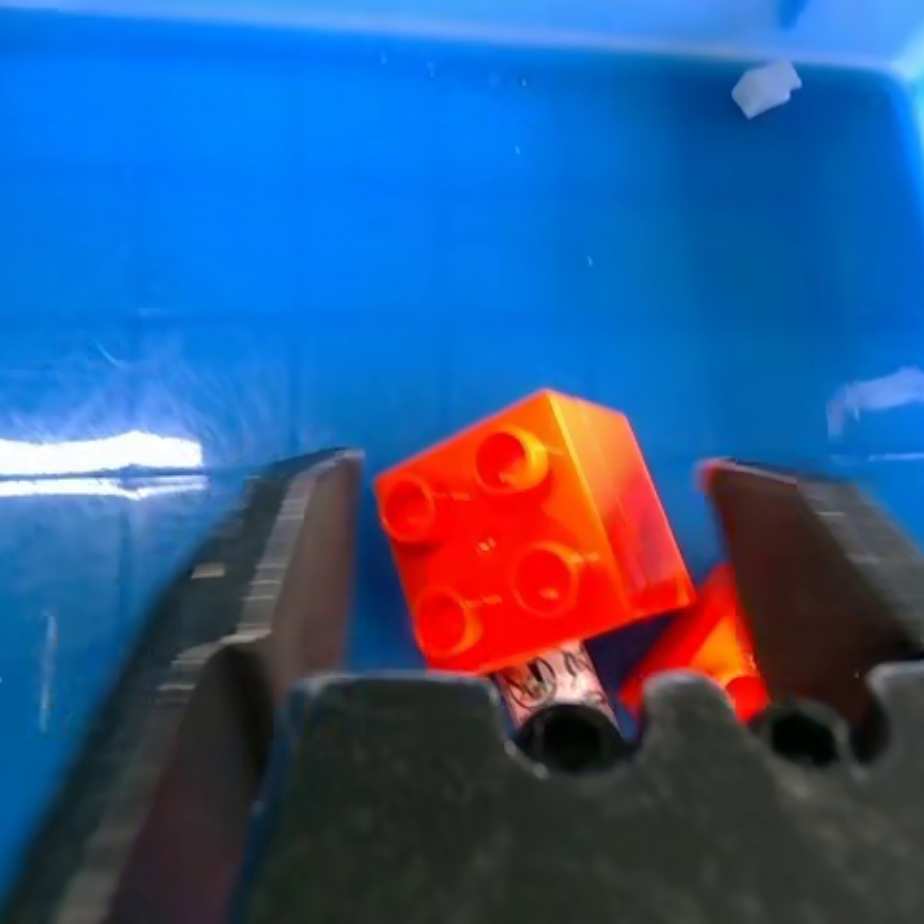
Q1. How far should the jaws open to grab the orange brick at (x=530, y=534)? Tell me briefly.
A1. Measured across, the orange brick at (x=530, y=534) comes to 0.041 metres.

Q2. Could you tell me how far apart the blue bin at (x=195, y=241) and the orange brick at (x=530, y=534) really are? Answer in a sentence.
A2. Between the blue bin at (x=195, y=241) and the orange brick at (x=530, y=534), the distance is 0.080 metres.

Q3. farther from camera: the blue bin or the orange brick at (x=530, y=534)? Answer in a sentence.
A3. Of the blue bin and the orange brick at (x=530, y=534), the camera is farther from the blue bin.

